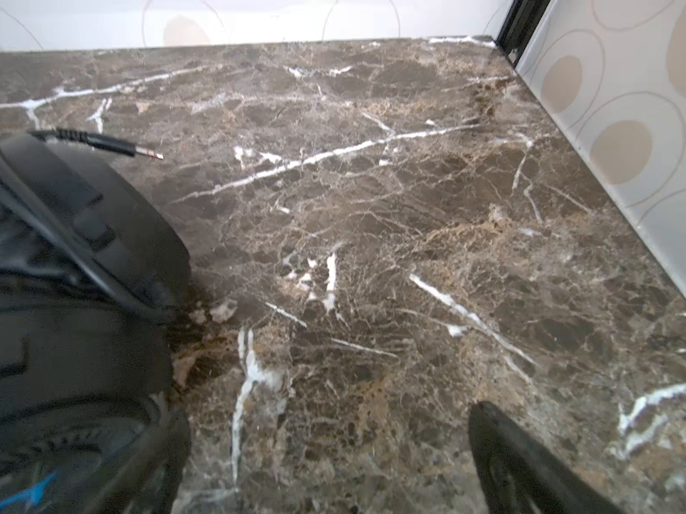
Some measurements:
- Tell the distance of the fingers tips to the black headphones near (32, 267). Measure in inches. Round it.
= 4
